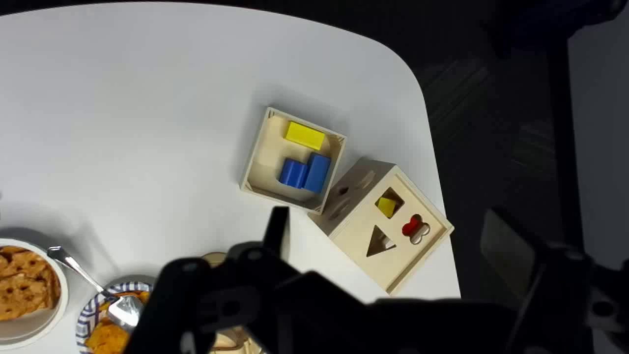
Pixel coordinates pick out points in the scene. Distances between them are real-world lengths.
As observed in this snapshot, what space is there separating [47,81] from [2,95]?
2.36 inches

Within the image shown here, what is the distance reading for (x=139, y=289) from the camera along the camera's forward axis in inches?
21.62

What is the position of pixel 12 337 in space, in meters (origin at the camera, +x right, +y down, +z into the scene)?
(-0.419, 0.219, 0.497)

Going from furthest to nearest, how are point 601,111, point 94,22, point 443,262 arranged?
point 601,111 → point 443,262 → point 94,22

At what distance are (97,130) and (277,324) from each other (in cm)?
55.0

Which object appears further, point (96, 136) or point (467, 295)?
point (467, 295)

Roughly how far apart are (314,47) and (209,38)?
0.541 feet

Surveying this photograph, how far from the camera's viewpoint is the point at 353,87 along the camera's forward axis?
2.012 ft

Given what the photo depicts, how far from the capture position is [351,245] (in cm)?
55.4

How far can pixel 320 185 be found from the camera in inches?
23.20

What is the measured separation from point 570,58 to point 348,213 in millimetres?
1490

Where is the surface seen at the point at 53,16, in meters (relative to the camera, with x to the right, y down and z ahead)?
(-0.367, -0.225, 0.502)

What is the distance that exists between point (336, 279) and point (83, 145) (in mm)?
463

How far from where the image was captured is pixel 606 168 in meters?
1.419

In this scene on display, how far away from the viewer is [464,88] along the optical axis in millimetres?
1462

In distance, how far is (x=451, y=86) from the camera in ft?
4.757

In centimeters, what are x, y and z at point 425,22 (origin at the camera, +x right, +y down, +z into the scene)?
(41.9, -60.5, 140.0)

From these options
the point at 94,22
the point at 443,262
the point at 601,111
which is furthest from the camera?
the point at 601,111

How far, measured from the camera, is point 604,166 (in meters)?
1.422

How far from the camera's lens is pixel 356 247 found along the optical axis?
1.824 ft

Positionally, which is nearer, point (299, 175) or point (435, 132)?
point (299, 175)

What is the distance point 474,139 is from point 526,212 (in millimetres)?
421
